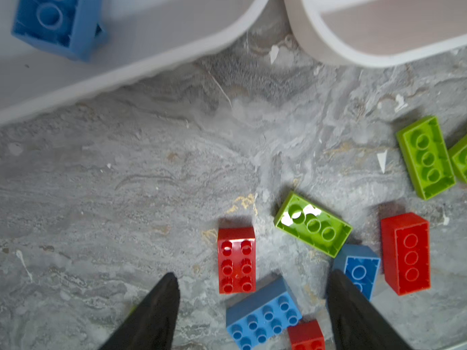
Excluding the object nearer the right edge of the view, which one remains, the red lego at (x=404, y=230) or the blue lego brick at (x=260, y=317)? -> the blue lego brick
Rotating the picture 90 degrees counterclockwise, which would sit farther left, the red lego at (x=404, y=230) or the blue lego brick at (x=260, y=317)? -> the red lego
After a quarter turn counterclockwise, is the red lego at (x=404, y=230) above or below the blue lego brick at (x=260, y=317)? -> above
